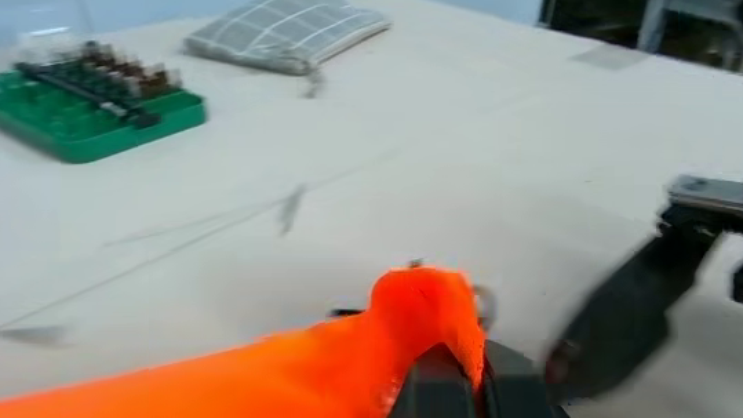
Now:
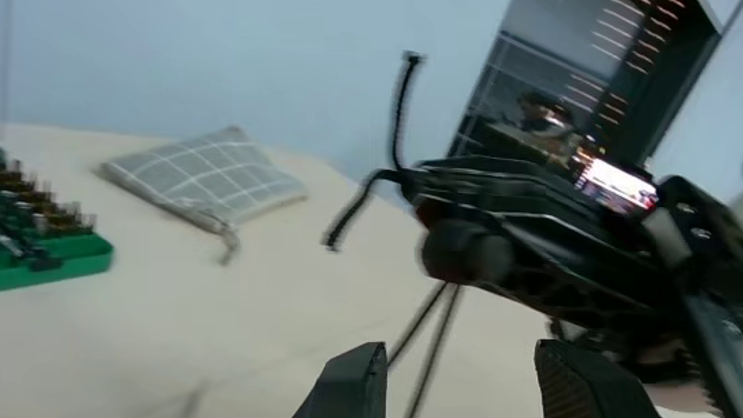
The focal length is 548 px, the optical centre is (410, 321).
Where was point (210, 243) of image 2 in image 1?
[295, 83]
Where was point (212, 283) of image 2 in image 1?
[301, 114]
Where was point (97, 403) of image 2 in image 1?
[207, 215]
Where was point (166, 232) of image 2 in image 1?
[252, 83]
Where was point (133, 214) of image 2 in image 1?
[220, 76]
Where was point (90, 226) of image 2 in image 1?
[178, 83]
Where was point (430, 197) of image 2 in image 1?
moved
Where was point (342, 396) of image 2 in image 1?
on the gripper
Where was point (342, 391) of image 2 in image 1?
on the gripper
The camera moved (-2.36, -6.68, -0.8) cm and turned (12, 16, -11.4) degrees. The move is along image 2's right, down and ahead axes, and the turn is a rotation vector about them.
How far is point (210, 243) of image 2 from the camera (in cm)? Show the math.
Same point in image 1: (295, 83)
Lens distortion: small
Without the rotation = (295, 83) rotated by (-12, -16, 11.4) degrees = (178, 162)
Shift in y = 162 − 243 = -81 px
Pixels from centre = 162 − 321 = -159 px
Depth = (focal length × move down − pixels from centre × move ahead) / shift = (548 × (-6.68) − (-159) × (-0.8)) / (-81) = (-3660.64 − 127.2) / (-81) = -3787.84 / (-81) = 46.8 cm
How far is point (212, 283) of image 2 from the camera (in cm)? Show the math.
Same point in image 1: (301, 114)
Lens distortion: small
Without the rotation = (301, 114) rotated by (-12, -16, 11.4) degrees = (176, 192)
Shift in y = 192 − 283 = -91 px
Pixels from centre = 192 − 321 = -129 px
Depth = (focal length × move down − pixels from centre × move ahead) / shift = (548 × (-6.68) − (-129) × (-0.8)) / (-91) = (-3660.64 − 103.2) / (-91) = -3763.84 / (-91) = 41.4 cm
